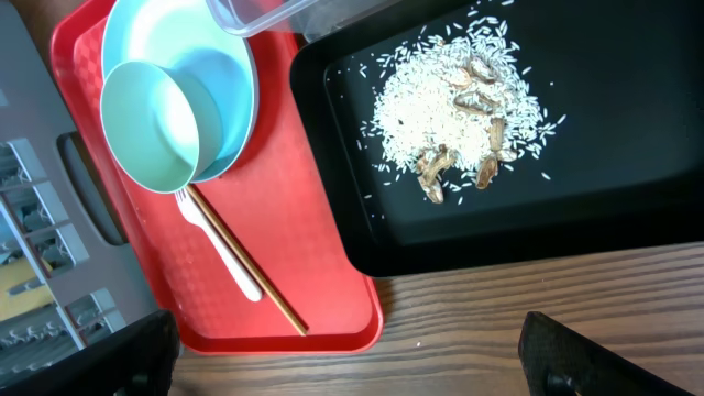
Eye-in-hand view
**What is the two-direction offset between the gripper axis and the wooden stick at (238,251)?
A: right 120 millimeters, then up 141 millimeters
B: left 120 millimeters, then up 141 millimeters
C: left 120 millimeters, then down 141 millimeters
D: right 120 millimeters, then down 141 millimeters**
C

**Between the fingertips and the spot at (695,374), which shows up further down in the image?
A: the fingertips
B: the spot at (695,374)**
B

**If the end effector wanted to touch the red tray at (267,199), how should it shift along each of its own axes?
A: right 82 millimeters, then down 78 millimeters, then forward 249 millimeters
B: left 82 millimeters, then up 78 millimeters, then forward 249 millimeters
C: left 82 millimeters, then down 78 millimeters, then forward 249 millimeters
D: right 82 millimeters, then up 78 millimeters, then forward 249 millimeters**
C

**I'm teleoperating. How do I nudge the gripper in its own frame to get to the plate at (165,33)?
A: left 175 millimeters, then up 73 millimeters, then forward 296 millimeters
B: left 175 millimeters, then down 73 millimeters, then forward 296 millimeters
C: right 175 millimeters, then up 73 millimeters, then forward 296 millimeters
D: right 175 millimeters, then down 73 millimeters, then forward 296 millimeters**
A

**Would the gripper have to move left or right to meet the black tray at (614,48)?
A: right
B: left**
A

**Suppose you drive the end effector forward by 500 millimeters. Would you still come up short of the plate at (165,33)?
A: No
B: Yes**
A

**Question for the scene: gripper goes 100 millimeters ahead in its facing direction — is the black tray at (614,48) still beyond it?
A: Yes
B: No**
A

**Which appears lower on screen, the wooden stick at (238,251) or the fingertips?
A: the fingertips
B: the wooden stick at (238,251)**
A

